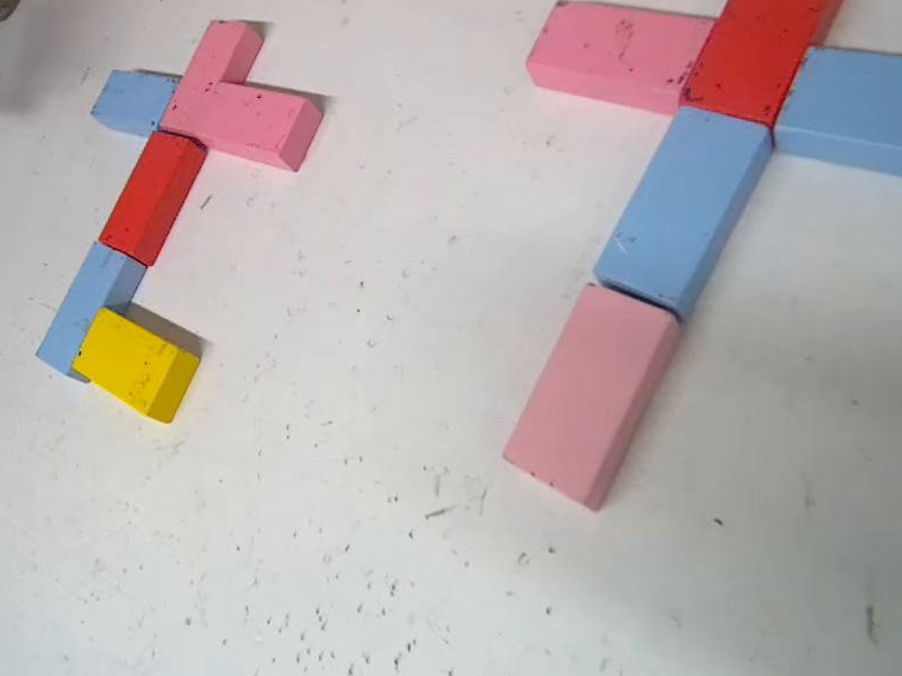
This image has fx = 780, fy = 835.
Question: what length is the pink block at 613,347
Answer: Approximately 6.0 cm

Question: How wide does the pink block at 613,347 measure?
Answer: Approximately 3.0 cm

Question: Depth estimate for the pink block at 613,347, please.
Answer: Approximately 23.8 cm

